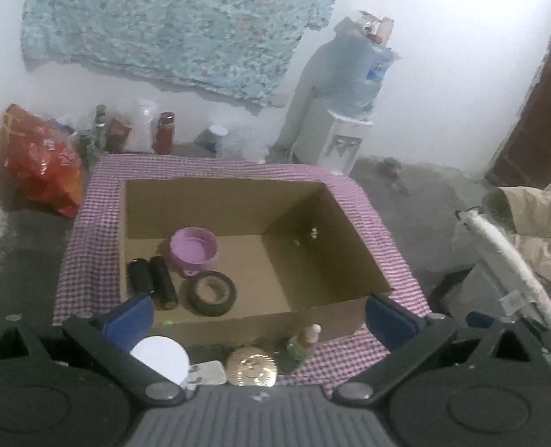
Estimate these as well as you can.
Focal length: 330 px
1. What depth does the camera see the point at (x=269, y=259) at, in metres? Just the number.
0.532
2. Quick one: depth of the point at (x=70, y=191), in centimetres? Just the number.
100.1
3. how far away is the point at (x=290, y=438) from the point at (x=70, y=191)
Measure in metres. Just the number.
1.212
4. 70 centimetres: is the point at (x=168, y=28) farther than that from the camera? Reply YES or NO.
YES
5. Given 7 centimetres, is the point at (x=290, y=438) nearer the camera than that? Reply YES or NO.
YES
